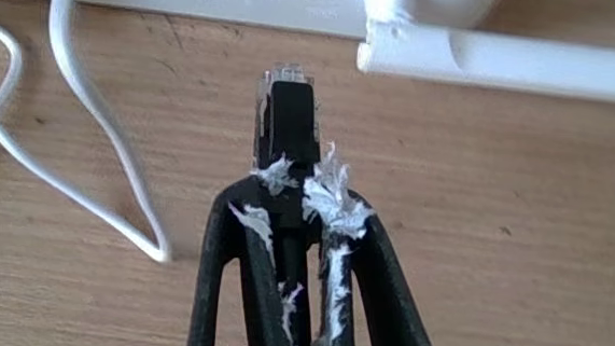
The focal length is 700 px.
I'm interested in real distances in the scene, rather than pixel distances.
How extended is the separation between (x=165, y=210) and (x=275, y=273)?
83mm

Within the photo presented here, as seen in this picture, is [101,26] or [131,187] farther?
[101,26]

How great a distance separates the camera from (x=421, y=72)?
19.1cm

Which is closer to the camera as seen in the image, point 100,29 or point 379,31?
point 379,31

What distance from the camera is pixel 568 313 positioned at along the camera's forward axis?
18.9cm

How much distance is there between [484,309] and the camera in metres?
0.19

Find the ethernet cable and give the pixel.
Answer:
[285, 118]

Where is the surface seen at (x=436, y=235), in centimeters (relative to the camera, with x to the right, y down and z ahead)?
(3.4, 1.7, 19.4)

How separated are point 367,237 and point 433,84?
11.4cm

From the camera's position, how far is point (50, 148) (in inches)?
7.41

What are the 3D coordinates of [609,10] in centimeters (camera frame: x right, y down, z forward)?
(9.4, -5.1, 23.6)

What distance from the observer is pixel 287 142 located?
12.6cm

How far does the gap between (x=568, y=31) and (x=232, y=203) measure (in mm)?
154

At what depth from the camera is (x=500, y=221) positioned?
19.9 centimetres

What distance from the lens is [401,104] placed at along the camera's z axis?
211mm

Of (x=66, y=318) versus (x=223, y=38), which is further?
(x=223, y=38)

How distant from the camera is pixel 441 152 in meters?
0.21

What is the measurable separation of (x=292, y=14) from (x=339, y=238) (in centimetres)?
11.5
